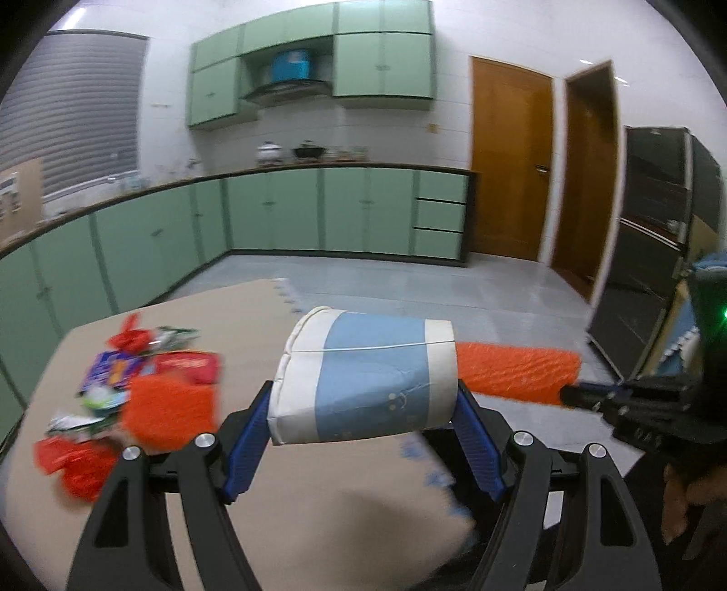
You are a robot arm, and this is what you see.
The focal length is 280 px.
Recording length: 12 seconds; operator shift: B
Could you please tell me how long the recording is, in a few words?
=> 12 seconds
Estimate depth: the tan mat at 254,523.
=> Approximately 0.5 ft
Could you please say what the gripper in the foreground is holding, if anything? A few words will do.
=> A light blue and white bundle
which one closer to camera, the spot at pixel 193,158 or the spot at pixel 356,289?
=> The spot at pixel 356,289
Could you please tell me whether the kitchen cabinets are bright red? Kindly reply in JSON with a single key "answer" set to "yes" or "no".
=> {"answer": "no"}
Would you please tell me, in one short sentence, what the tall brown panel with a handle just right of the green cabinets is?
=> It is a wooden door.
